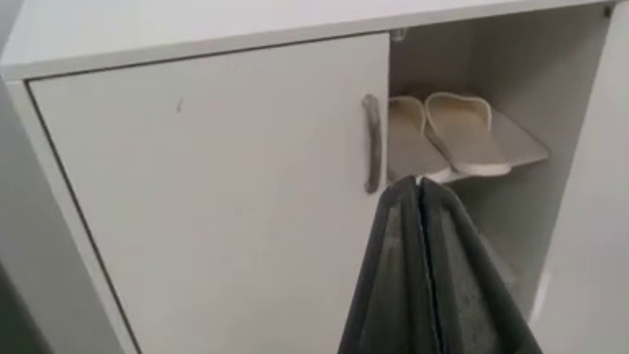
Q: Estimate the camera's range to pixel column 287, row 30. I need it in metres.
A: 0.442 m or so.
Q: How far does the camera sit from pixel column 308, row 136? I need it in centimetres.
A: Roughly 49.6 cm.
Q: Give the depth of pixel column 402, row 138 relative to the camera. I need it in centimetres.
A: Approximately 70.5 cm.
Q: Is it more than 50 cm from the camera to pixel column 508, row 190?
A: yes
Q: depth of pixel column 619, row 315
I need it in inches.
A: Estimated at 26.9 in.
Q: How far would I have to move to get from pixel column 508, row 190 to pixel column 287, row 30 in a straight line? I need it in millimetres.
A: Approximately 485 mm.
